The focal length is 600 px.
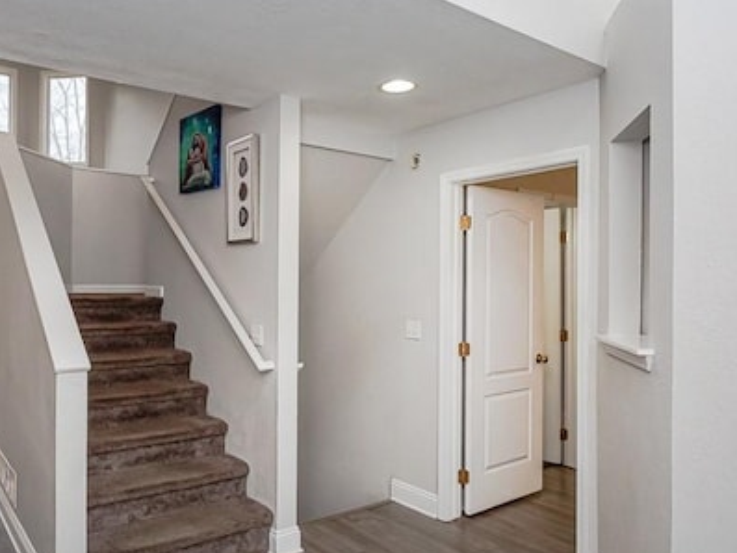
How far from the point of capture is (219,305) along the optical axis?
3.36m

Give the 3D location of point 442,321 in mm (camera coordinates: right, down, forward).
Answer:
(423, 272, 3638)

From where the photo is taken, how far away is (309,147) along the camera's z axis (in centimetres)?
358

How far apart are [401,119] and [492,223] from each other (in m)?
0.83

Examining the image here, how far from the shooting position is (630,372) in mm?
2438

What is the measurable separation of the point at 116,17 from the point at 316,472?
3.53 metres

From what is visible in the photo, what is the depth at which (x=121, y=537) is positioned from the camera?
261 cm

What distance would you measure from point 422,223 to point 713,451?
84.9 inches

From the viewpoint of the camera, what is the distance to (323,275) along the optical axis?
4.46 meters

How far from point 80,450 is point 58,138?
8043mm

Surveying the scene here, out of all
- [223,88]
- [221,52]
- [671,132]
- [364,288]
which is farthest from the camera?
[364,288]

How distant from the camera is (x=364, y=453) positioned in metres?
4.17

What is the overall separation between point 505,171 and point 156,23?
6.37 feet

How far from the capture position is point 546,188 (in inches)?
168

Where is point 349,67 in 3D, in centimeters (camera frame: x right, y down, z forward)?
(-9, -93, 271)

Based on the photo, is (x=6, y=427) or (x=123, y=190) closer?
(x=6, y=427)

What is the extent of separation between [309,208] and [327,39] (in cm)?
168

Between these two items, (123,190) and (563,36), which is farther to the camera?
(123,190)

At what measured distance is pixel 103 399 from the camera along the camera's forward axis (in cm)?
316

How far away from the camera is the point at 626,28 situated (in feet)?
8.18

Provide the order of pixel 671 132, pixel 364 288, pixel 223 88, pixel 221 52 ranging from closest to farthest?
pixel 671 132 → pixel 221 52 → pixel 223 88 → pixel 364 288

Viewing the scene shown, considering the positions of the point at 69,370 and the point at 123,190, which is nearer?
the point at 69,370

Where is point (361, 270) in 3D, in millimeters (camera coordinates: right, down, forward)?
(-67, -43, 4190)
